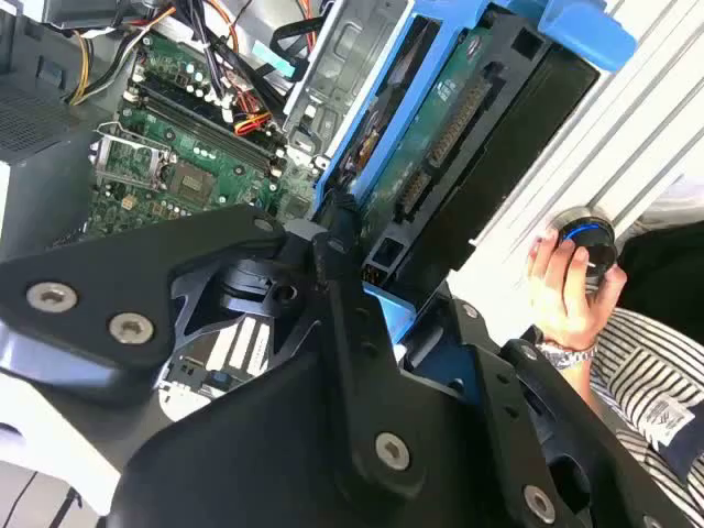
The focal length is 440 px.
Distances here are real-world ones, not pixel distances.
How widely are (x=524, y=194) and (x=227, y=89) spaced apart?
1.059 ft

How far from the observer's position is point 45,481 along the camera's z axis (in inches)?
49.04

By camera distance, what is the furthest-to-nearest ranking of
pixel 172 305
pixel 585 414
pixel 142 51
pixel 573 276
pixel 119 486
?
pixel 573 276, pixel 142 51, pixel 585 414, pixel 172 305, pixel 119 486

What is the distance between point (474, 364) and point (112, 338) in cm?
7.0

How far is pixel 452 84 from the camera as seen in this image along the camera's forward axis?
10.9cm

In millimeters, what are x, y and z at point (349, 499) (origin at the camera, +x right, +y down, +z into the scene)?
(0, 33, 60)

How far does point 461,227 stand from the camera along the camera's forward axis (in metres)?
0.112

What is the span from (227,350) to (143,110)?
0.265 metres

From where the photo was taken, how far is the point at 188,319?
0.097 meters

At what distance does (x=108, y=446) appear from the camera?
0.192 feet

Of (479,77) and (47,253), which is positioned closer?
(47,253)

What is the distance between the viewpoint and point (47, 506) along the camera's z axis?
121.4cm

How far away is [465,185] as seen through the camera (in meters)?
0.107

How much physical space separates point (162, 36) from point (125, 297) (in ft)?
1.347

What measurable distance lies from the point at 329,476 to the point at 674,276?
79.1 centimetres

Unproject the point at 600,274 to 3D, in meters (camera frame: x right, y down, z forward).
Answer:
(0.269, 0.013, 0.467)

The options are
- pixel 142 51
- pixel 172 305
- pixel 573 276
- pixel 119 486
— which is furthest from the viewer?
pixel 573 276

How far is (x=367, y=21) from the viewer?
259 mm

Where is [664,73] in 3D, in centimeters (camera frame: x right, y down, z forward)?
(29.9, -17.9, 41.0)

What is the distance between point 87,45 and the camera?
1.222 ft

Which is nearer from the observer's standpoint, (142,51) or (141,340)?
(141,340)

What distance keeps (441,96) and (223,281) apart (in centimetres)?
7.2

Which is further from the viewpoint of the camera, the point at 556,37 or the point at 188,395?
the point at 188,395
